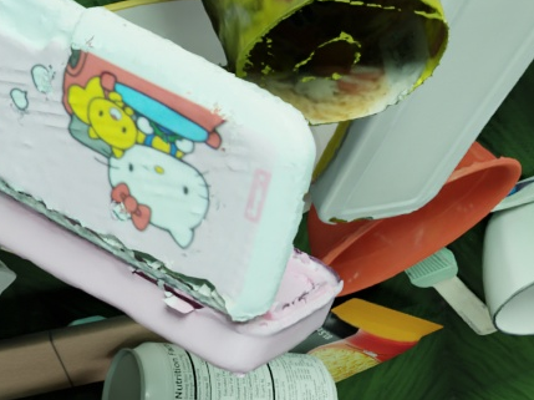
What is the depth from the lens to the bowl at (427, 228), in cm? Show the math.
Edges: (309, 252), (521, 171)
Actual span parallel to the image plane ≈ 12.1 cm
Apparent span = √((521 - 309)² + (252 - 171)²) = 227 px
Focal length ≈ 1140 px
Depth = focal length · actual span / apparent span = 1140 · 12.1 / 227 = 60.8 cm
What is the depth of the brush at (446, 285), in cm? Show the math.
Edges: (431, 254), (484, 335)
Actual span parallel to the image plane ≈ 7.1 cm
Apparent span = √((484 - 431)² + (335 - 254)²) = 97 px
Depth = focal length · actual span / apparent span = 1140 · 7.1 / 97 = 83.4 cm
